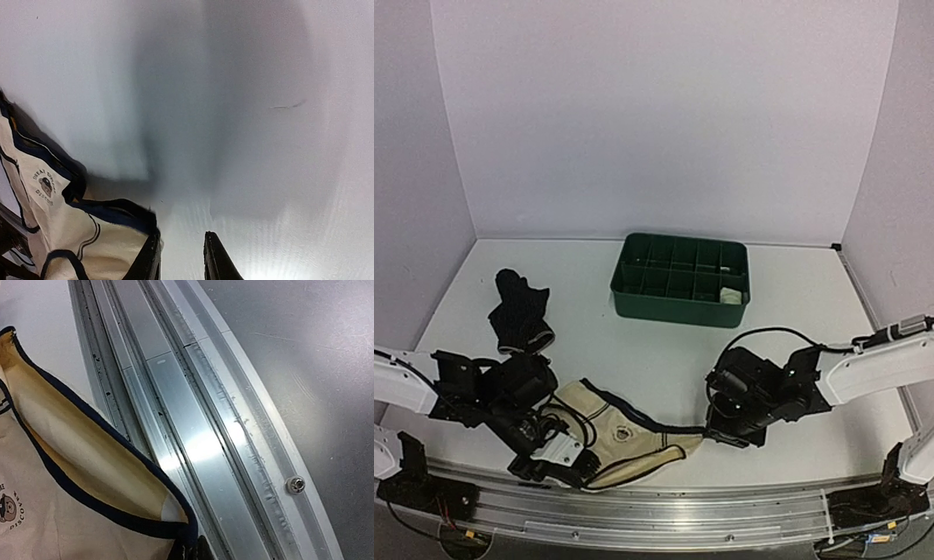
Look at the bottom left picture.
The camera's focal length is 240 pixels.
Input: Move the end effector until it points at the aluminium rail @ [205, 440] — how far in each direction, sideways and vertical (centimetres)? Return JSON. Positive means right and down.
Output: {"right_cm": 1.0, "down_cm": -1.0}
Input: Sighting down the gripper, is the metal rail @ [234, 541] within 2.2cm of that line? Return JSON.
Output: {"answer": false}
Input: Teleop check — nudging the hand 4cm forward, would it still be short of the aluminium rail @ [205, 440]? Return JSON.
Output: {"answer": true}
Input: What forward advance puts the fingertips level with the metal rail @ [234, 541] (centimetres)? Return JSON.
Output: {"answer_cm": 3.2}
